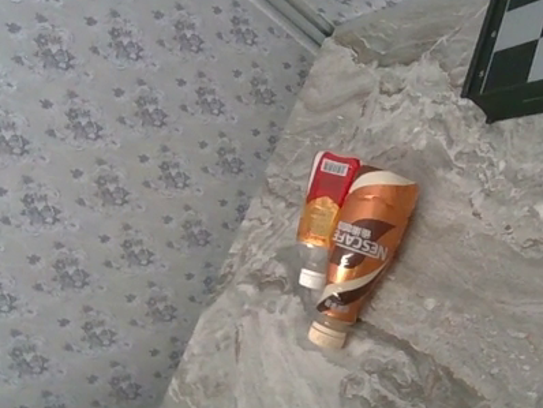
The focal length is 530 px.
- What depth would a depth sensor at the camera report for the spot at pixel (258, 377)?
- 54.8 cm
- How far apart are the spot at pixel (427, 21) and the spot at pixel (472, 382) in real space, point to point?
- 41.6 cm
- Guess how far the spot at pixel (279, 356) is from the lens.
- 53.7 cm
- Of the spot at pixel (124, 243) and the spot at pixel (501, 371), which sits deeper in the scene?
- the spot at pixel (124, 243)
- Which is closer to where the photo was taken from, the spot at pixel (472, 382) or the spot at pixel (427, 21)?
- the spot at pixel (472, 382)
- How far does the spot at pixel (258, 377) sit from the spot at pixel (124, 243)?
- 27.2 cm
- How far from the spot at pixel (273, 285) is the spot at pixel (279, 356)?
- 9.3 cm
